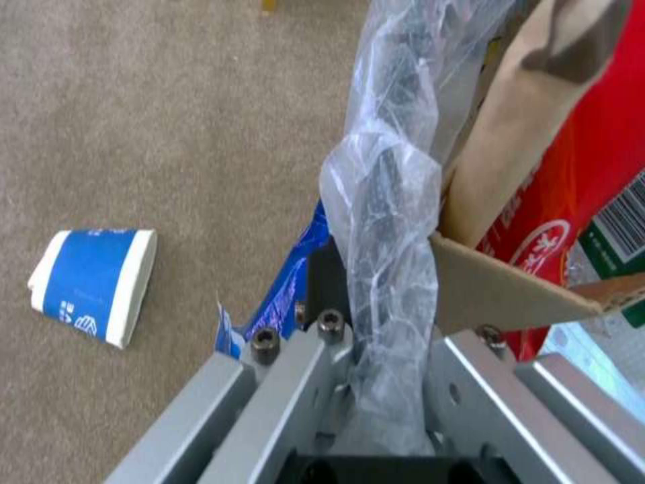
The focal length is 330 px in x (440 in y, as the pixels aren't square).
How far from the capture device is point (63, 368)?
0.365 meters

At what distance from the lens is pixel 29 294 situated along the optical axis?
384 mm

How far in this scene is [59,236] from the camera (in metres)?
0.396

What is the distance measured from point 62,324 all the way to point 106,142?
0.639 feet

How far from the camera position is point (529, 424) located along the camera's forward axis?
6.5 centimetres

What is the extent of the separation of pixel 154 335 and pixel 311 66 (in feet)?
1.317

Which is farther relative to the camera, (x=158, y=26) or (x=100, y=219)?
(x=158, y=26)

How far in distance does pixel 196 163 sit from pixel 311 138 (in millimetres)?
173

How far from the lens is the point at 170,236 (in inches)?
16.90

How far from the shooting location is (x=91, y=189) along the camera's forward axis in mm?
433

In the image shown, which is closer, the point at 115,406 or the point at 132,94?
the point at 115,406

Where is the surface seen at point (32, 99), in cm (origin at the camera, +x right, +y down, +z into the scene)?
(-41.2, -15.5, 46.2)

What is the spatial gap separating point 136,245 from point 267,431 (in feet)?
1.293

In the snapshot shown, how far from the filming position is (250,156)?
0.486 m

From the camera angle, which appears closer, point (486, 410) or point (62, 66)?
point (486, 410)

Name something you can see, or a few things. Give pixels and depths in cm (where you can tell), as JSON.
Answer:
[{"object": "blue-white cup", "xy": [94, 286], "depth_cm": 37.2}, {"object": "liner", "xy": [382, 222]}]

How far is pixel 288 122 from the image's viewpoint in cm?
51.8

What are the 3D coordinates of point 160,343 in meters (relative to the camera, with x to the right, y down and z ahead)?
(-0.192, 0.088, 0.388)
